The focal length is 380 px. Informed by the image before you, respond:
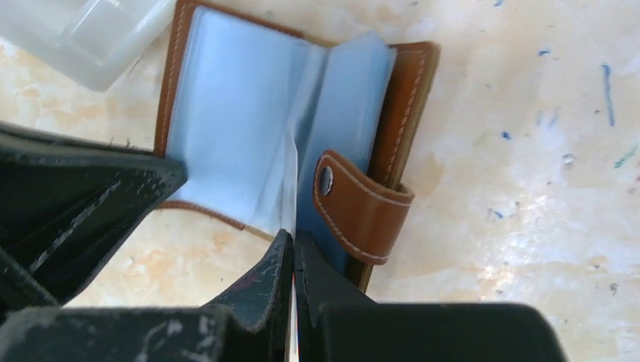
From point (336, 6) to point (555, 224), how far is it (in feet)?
0.448

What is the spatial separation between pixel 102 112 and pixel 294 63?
13.1 cm

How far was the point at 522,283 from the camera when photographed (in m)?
0.168

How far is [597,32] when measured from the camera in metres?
0.150

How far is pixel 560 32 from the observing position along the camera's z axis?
6.03 inches

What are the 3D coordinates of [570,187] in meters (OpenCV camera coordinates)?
(0.104, 0.003, 0.159)

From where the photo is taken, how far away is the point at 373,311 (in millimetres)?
34

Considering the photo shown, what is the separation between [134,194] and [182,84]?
55 mm

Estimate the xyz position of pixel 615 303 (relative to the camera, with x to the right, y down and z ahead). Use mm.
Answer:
(123, 51, 159)

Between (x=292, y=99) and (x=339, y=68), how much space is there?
2.7 centimetres

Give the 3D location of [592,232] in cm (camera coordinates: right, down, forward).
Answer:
(11.3, 2.1, 15.8)

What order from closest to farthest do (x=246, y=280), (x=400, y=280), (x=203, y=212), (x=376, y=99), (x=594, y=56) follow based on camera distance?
(x=246, y=280) < (x=376, y=99) < (x=594, y=56) < (x=400, y=280) < (x=203, y=212)

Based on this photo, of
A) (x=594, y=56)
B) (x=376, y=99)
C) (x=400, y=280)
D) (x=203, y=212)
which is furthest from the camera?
(x=203, y=212)

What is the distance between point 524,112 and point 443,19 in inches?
2.05

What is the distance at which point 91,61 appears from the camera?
17.2 centimetres

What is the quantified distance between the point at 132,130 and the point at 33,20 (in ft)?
0.230

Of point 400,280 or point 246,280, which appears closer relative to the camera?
point 246,280

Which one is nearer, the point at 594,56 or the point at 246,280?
the point at 246,280

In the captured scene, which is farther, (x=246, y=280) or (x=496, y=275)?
(x=496, y=275)

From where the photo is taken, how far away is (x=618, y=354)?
162mm

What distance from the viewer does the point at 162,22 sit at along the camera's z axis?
6.69 inches

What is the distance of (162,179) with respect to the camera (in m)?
0.172

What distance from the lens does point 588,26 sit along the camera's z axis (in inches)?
5.93
